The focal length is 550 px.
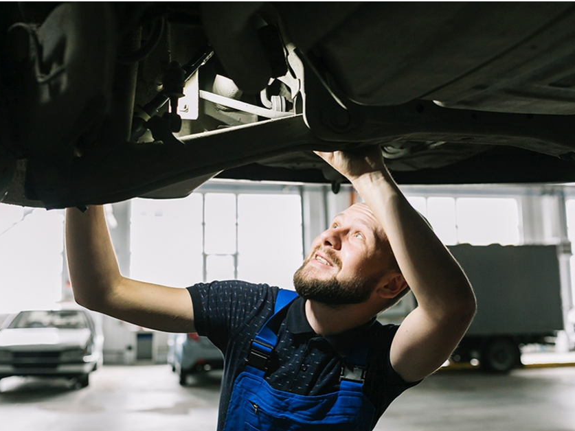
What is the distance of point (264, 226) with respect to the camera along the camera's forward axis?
11.0m

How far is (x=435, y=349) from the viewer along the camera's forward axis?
129 cm

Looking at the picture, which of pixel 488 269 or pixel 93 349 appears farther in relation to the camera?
pixel 488 269

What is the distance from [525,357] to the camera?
33.2 feet

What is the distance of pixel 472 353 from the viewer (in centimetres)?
839

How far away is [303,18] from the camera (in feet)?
2.81

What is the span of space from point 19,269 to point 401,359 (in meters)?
9.85

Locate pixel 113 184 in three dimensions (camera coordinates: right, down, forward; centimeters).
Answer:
(-35, -6, 109)

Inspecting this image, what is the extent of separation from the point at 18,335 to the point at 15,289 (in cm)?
377

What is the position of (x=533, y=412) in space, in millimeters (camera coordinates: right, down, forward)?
(2443, 1957, 5525)

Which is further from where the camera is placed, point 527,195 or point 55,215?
point 527,195

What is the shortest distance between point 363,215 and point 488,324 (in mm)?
7251

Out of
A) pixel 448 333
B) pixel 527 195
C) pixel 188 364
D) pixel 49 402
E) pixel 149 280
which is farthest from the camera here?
pixel 527 195

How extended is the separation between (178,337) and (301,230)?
14.1 ft

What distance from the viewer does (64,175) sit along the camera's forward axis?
1.06 metres

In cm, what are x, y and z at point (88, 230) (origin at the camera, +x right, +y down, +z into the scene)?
(-49, 4, 134)

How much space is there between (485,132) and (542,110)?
5.0 inches

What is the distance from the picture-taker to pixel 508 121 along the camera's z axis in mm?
1265

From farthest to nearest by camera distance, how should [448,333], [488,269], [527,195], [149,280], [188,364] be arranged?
[527,195] → [149,280] → [488,269] → [188,364] → [448,333]

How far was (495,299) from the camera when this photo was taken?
8209 mm

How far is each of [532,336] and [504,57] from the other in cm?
865

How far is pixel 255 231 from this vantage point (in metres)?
10.9

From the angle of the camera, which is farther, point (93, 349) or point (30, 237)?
point (30, 237)
